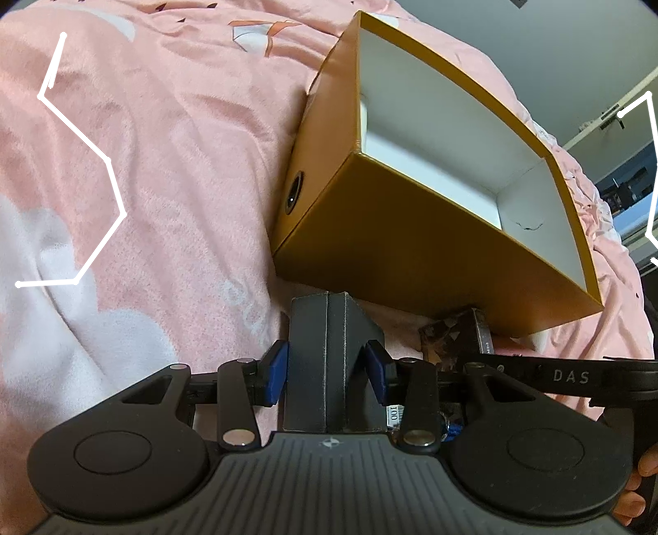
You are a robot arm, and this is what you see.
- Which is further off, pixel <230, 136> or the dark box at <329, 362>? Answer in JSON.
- {"answer": "pixel <230, 136>"}
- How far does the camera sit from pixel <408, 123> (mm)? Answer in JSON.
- {"answer_mm": 315}
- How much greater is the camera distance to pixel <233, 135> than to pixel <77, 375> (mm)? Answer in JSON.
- {"answer_mm": 119}
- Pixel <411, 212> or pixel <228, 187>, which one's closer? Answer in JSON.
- {"answer": "pixel <411, 212>"}
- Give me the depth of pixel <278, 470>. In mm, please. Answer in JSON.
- {"answer_mm": 51}
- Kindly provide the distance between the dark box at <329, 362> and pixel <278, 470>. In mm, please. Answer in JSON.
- {"answer_mm": 78}
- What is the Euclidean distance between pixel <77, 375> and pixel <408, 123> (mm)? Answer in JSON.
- {"answer_mm": 365}
